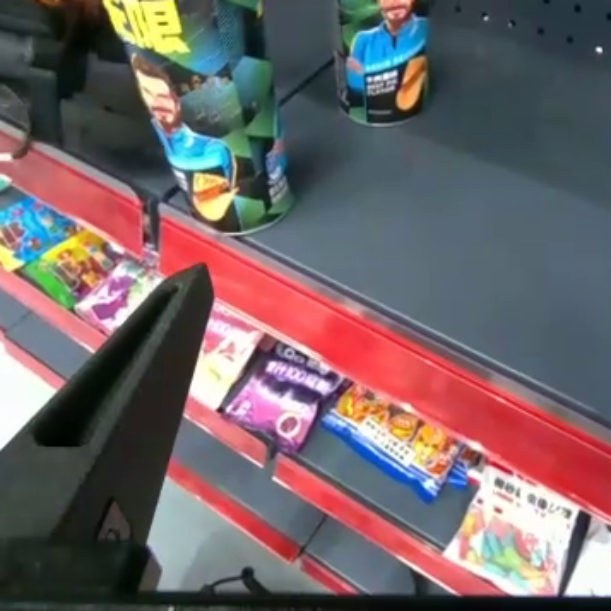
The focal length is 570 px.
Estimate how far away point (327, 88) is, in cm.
43.3
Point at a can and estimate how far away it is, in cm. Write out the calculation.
Position in the image: (380, 48)
Endpoints: (336, 59), (427, 59)
Span in the image = 427 - 336 = 91 px
Physical span ≈ 6.0 cm
Depth = focal length × physical span / span in the image = 570 × 6.0 / 91 = 37.6 cm
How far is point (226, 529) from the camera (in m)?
1.108
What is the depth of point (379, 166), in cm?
37.5
